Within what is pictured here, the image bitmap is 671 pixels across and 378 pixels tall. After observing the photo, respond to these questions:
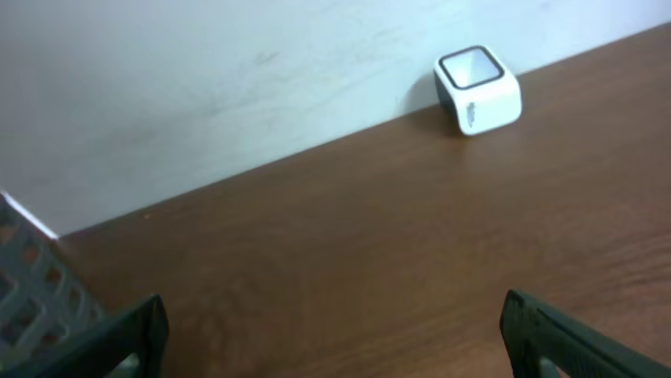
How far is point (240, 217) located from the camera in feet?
1.719

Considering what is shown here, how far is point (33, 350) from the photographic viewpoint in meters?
0.200

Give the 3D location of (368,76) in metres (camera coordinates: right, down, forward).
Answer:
(0.053, -0.193, 0.577)

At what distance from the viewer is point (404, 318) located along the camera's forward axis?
31.1 centimetres

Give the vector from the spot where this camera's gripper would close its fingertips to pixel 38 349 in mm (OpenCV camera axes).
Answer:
(-179, 62, 107)

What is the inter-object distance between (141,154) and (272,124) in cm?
24.3

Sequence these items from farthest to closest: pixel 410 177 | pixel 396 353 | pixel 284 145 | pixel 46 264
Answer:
1. pixel 284 145
2. pixel 410 177
3. pixel 396 353
4. pixel 46 264

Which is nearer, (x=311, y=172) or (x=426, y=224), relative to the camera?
(x=426, y=224)

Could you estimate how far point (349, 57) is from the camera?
55.6 cm

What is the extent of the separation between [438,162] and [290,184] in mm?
232

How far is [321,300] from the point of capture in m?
0.354

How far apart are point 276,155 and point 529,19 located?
1.610ft

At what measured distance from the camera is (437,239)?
37.2 centimetres

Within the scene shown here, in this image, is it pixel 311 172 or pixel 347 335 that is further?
pixel 311 172

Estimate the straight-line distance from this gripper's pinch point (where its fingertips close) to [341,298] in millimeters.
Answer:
265

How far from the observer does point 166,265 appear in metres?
0.486

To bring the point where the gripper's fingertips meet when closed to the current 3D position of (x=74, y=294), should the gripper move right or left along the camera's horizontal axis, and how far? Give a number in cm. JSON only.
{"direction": "left", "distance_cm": 18.4}

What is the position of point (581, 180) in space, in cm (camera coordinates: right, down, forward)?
(27.1, -1.1, 37.5)

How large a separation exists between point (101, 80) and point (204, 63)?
166 mm

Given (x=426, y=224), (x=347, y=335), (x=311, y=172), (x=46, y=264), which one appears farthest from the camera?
(x=311, y=172)

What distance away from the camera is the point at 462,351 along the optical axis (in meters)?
0.272

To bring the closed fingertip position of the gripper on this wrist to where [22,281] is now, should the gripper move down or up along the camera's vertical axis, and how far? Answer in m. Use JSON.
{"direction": "down", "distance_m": 0.022}

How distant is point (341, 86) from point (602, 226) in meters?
0.415

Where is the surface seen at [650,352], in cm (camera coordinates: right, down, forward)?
(21.7, 11.2, 23.4)

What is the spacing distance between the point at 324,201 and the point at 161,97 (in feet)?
1.069

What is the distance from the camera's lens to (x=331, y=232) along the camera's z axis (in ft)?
1.423

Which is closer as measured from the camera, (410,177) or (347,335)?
(347,335)
